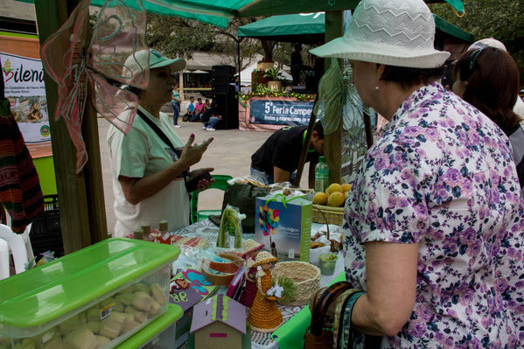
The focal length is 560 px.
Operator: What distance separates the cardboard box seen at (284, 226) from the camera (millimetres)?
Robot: 2074 millimetres
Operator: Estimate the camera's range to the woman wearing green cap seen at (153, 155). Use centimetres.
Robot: 233.5 centimetres
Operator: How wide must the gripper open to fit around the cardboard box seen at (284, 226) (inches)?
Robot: 9.2 inches
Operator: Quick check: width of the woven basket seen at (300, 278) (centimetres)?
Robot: 15.5 centimetres
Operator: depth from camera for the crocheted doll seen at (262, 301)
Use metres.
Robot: 1.672 metres
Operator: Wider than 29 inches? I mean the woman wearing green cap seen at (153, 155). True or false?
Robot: False
